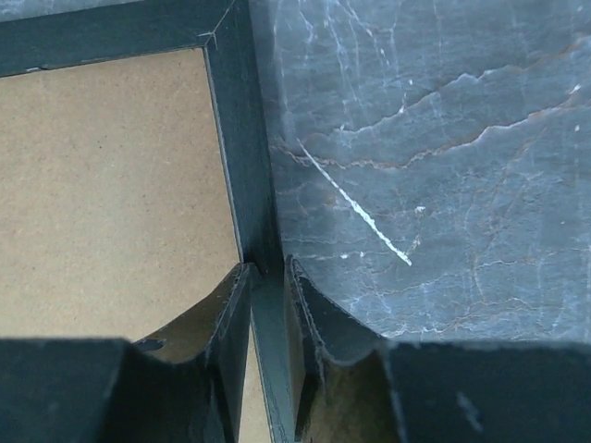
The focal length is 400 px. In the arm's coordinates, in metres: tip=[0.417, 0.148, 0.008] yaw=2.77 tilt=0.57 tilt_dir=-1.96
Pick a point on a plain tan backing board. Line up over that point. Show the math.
Plain tan backing board: at (55, 231)
Where the gripper would land: (263, 259)
Gap right in the image ~ -0.077 m
Gap up in the image ~ 0.013 m
Image right, in the arm's axes = (cos(yaw), sin(yaw)) = (cos(2.77), sin(2.77)) = (-0.932, 0.363)
Image up, in the arm's axes = (-sin(yaw), cos(yaw)) = (-0.363, -0.932)
Move = gap right * image right + gap up * image up = -0.077 * (-0.932, 0.363) + 0.013 * (-0.363, -0.932) = (0.067, -0.040) m
Target = tip + move = (0.417, 0.148) + (0.067, -0.040) = (0.484, 0.108) m
Length of the move = sqrt(0.067**2 + (-0.040)**2) = 0.078 m
Lined up before moving (within 0.02 m)? 0.078 >= 0.02, so no
